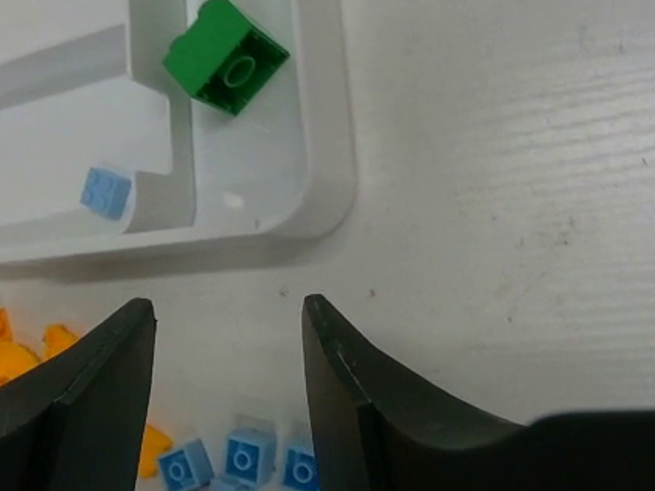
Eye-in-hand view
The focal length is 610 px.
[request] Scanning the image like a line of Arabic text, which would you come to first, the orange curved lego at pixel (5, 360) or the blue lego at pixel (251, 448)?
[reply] the blue lego
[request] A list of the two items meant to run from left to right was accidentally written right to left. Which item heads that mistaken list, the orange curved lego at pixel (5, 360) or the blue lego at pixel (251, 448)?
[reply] the blue lego
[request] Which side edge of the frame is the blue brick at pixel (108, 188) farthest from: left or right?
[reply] right
